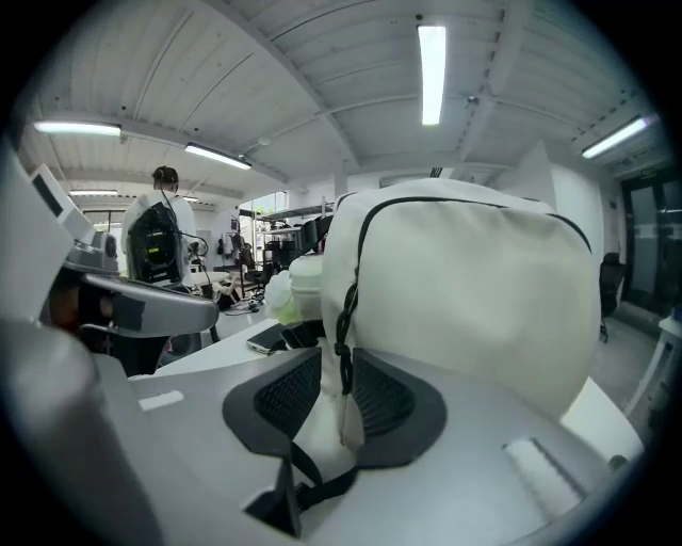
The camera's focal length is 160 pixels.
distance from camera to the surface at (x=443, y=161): 230.0 centimeters
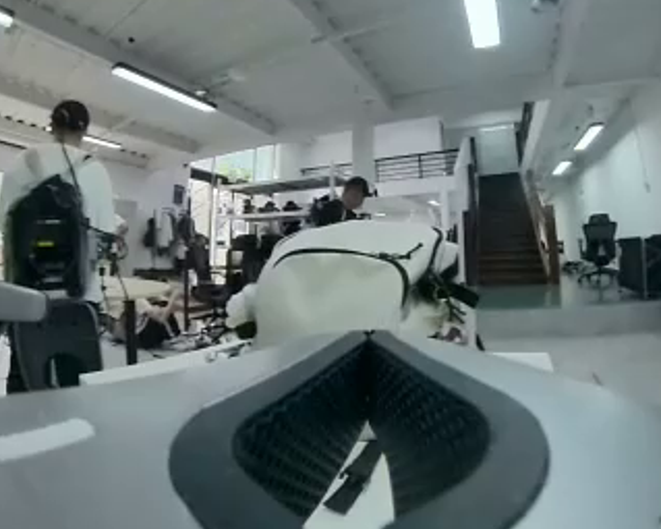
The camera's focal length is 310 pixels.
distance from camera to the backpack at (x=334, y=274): 49.1 centimeters
